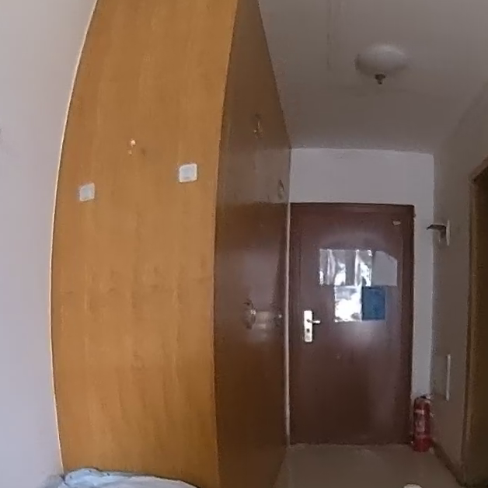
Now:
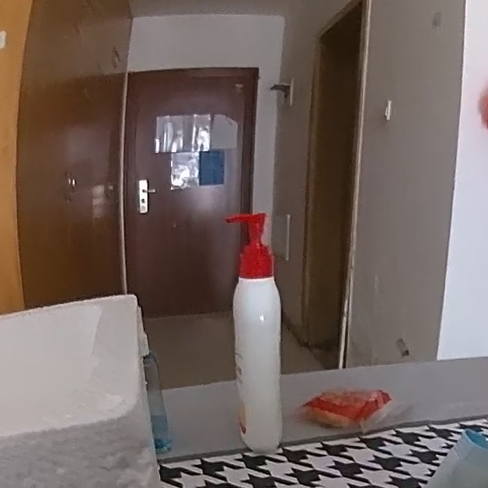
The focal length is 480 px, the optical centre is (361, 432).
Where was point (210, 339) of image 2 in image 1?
[368, 469]
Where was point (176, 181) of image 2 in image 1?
[339, 314]
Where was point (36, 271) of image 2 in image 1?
[226, 397]
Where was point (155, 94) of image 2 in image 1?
[317, 226]
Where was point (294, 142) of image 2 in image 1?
[453, 283]
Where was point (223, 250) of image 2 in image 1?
[383, 384]
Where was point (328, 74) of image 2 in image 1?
[483, 217]
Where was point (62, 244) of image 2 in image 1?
[245, 371]
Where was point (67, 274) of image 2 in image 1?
[248, 400]
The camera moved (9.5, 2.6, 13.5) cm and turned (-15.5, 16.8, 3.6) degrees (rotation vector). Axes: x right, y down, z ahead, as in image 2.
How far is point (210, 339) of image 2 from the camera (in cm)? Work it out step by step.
Same point in image 1: (368, 469)
Lens distortion: too large to triangulate
Estimated depth ≈ 305.4 cm
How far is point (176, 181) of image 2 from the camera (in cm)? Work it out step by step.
Same point in image 1: (339, 314)
Lens distortion: too large to triangulate
Estimated depth ≈ 308.9 cm
